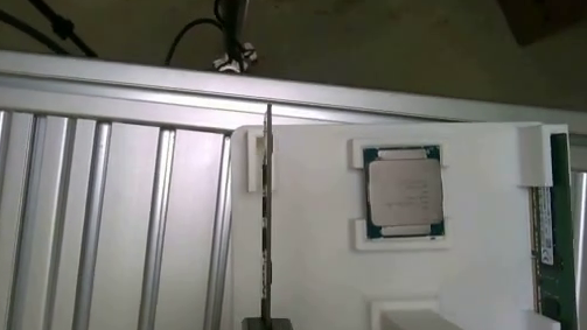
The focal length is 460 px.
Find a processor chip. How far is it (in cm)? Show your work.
Position in the image: (402, 175)
Endpoints: (401, 148), (406, 236)
Apparent size = √((406 − 401)² + (236 − 148)²) = 88 px
Physical size ≈ 5.1 cm
Distance from the camera = focal length × physical size ÷ apparent size = 460 × 5.1 ÷ 88 = 26.7 cm
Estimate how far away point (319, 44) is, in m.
1.146
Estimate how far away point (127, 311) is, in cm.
27.8
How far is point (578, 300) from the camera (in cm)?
28.2
